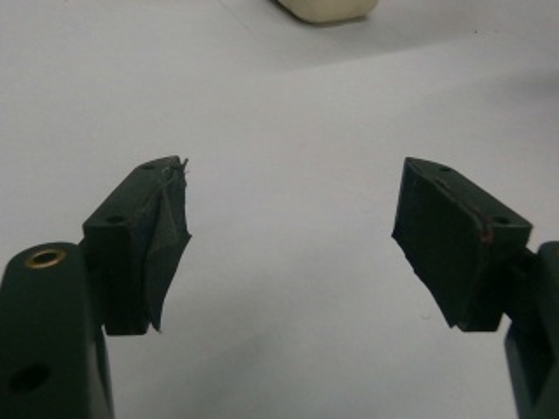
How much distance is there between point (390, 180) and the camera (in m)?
0.200

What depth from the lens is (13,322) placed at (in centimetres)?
5.7

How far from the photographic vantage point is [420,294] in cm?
15.9

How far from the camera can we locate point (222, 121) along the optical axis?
210 millimetres

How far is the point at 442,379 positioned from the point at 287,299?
0.063m

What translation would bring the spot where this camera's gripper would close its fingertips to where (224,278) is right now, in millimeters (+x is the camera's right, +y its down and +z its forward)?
(-24, 32, 41)

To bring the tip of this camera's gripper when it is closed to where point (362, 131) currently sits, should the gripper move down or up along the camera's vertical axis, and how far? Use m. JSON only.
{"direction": "up", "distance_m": 0.041}

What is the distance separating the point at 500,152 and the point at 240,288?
18.3cm

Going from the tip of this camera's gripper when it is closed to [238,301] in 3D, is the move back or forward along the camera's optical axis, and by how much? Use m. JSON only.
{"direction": "forward", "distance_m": 0.036}

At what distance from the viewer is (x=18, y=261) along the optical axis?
0.070 m

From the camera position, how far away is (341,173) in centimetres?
19.8

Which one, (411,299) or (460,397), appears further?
(411,299)

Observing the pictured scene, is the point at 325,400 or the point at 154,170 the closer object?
the point at 154,170

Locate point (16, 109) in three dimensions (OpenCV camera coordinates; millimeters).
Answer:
(-136, -52, 192)

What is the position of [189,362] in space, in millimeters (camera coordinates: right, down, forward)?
(-30, 52, 127)

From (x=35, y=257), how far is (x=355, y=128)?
0.186m

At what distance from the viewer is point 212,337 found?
134 mm

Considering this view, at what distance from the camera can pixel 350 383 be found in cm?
13.1

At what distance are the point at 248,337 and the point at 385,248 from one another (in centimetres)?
7.4

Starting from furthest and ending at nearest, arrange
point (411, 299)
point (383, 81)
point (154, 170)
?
point (383, 81) → point (411, 299) → point (154, 170)

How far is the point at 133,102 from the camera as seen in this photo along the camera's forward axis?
209mm

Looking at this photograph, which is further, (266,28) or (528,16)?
(528,16)

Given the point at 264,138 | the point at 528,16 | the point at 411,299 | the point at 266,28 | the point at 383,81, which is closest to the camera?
the point at 411,299

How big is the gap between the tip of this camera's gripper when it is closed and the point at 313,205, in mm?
74

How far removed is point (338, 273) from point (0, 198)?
0.476ft

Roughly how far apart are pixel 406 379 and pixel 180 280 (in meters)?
0.090

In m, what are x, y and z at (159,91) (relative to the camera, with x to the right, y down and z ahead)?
(-0.069, -0.068, 0.218)
